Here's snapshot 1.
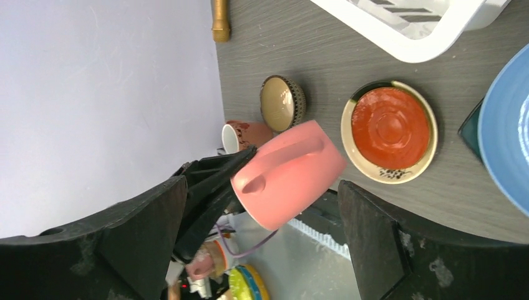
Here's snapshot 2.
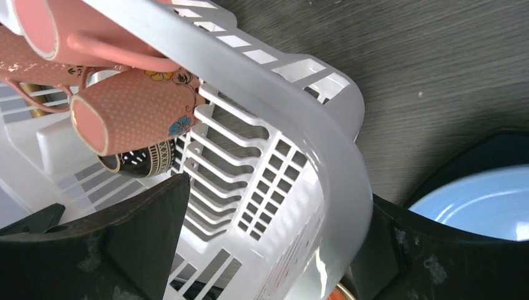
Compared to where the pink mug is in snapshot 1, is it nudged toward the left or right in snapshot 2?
left
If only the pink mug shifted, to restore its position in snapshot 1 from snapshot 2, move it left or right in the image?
right
